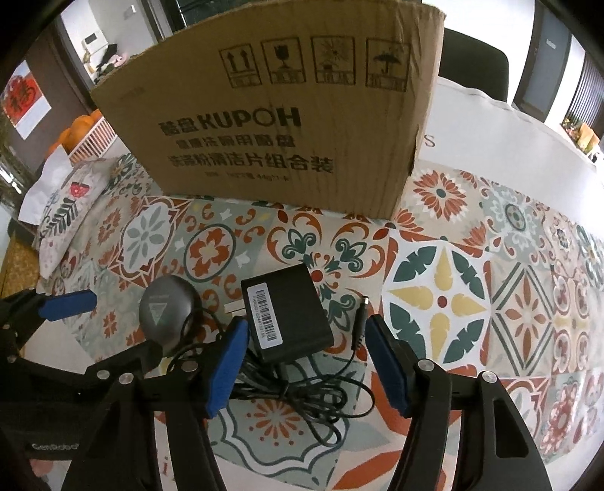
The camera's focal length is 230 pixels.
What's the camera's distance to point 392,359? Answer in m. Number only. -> 0.079
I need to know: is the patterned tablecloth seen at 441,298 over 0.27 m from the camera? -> No.
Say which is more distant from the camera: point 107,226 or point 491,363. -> point 107,226
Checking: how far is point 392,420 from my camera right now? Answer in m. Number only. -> 0.113
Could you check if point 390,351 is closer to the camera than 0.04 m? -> No.
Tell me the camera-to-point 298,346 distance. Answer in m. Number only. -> 0.112
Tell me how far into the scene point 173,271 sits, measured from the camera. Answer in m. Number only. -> 0.177
